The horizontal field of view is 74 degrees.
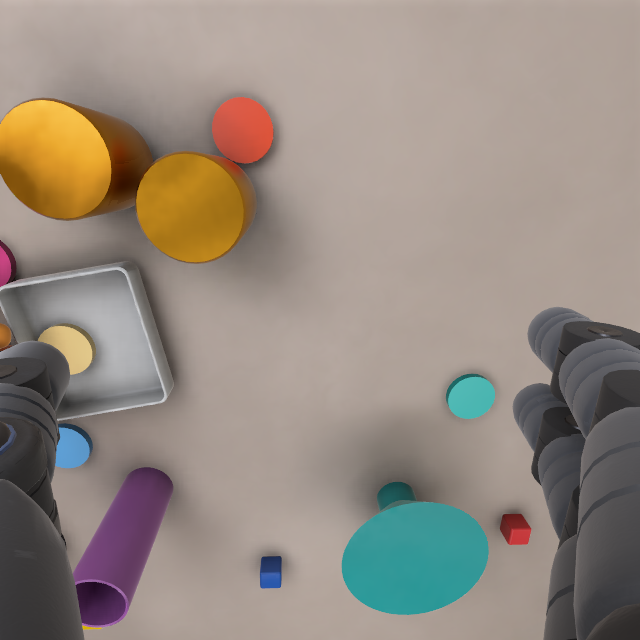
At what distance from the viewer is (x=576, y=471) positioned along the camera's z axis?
11.3 centimetres

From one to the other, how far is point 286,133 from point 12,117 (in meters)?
0.200

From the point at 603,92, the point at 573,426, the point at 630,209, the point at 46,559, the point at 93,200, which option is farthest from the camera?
the point at 630,209

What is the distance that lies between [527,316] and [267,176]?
299mm

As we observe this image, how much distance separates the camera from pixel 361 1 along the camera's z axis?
34.5 cm

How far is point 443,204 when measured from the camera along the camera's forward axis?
0.402 meters

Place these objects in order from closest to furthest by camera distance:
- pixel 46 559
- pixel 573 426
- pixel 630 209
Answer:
1. pixel 46 559
2. pixel 573 426
3. pixel 630 209

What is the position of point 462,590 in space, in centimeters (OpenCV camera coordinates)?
(15.0, 28.4, 44.6)

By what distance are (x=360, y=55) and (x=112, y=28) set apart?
7.94 inches

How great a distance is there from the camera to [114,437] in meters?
0.465

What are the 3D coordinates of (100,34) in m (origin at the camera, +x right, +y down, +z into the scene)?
(-0.177, -0.230, 0.342)

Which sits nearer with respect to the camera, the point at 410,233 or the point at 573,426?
the point at 573,426

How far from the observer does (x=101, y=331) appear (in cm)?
42.1

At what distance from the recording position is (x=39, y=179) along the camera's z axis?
294 mm

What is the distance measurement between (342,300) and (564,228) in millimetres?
228

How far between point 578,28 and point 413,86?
0.476 feet

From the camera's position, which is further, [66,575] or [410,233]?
[410,233]

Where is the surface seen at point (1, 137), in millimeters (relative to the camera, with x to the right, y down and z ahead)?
(-213, -122, 284)

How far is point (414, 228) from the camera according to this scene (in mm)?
408

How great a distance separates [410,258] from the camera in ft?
1.369

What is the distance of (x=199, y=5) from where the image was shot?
0.339 meters

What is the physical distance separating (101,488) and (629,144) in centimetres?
65.0

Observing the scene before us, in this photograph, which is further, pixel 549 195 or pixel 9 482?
pixel 549 195
